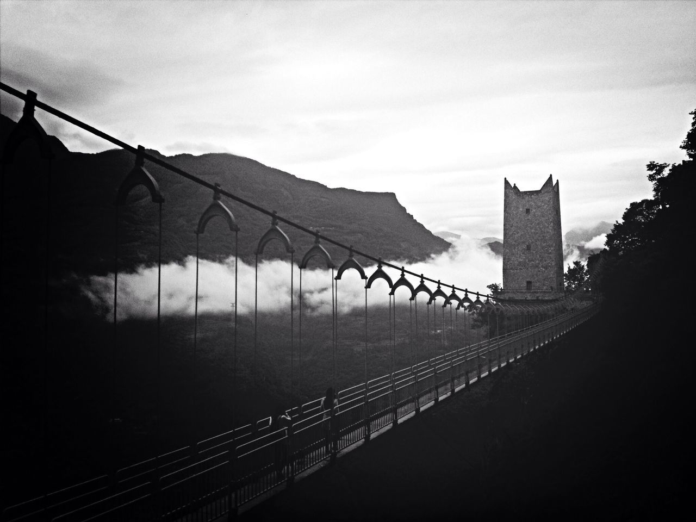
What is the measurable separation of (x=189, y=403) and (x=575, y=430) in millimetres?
51655

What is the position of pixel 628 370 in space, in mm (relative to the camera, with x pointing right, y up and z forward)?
(15171, -5919, 35750)

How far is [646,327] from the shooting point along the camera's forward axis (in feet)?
121

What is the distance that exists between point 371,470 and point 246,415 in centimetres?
3948

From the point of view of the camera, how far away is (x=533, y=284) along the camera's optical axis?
56094mm

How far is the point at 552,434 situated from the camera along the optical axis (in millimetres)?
31750

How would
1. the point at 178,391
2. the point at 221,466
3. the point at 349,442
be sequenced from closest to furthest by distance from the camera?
the point at 221,466 → the point at 349,442 → the point at 178,391

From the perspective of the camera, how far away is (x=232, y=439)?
9.26 m

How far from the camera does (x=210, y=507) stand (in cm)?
852

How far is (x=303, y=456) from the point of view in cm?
1119

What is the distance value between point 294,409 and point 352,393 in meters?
1.64

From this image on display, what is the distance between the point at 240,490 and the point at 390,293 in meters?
7.87

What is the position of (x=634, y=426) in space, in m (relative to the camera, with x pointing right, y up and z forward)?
(12.13, -6.99, 28.05)

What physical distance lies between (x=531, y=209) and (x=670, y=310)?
81.6 feet

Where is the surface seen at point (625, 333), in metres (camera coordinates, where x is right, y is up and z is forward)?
(16.26, -4.26, 38.84)

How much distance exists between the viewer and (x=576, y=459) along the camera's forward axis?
26.8 meters

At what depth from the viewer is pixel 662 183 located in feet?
110

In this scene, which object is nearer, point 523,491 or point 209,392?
point 523,491

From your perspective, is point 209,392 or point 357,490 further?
point 209,392

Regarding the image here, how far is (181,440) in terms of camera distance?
215 feet

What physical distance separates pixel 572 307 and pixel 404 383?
33.5 meters

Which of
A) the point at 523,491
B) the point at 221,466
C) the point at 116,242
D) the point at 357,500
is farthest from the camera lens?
the point at 523,491

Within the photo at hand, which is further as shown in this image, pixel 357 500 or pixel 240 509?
pixel 357 500
